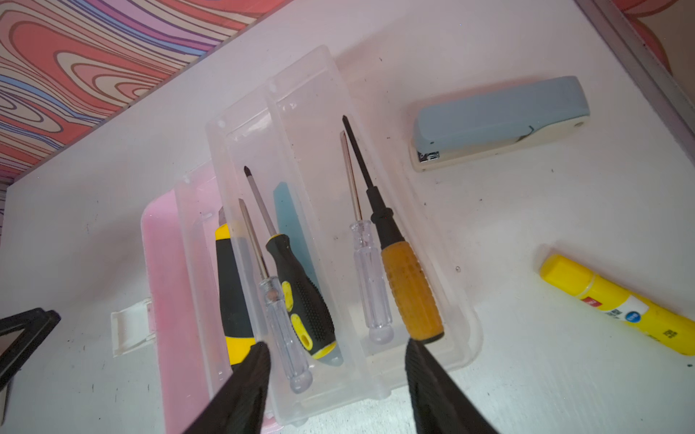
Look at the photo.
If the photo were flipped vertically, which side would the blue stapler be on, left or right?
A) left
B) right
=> B
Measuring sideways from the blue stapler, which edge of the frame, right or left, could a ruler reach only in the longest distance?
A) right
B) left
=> B
